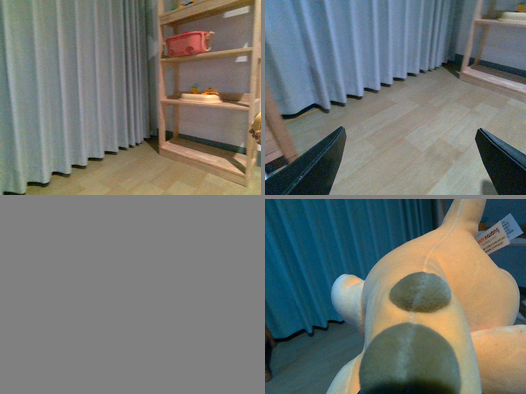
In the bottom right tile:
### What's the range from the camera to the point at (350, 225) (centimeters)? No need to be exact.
106 centimeters

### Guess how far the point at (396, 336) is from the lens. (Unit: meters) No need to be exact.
0.07 meters

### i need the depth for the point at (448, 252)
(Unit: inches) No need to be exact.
5 inches

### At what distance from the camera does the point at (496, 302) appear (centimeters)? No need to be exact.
11 centimeters

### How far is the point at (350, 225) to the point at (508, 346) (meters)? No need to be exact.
1.15 meters

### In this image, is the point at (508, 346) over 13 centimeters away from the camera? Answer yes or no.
no

